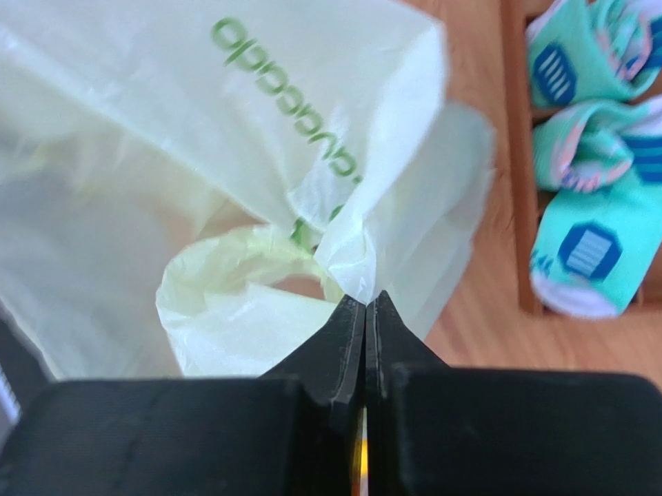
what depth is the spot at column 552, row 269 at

It's about 14.0 inches away.

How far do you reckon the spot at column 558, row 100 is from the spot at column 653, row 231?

approx 5.2 inches

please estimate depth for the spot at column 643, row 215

Looks like 13.2 inches.

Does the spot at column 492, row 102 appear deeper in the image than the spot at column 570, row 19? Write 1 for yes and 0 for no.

1

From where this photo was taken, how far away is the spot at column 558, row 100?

Close to 14.2 inches.

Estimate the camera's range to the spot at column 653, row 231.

Its depth is about 13.2 inches.

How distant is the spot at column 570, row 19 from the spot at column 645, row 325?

Around 11.1 inches, point to point.

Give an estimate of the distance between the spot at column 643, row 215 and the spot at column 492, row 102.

Best guess: 6.5 inches.

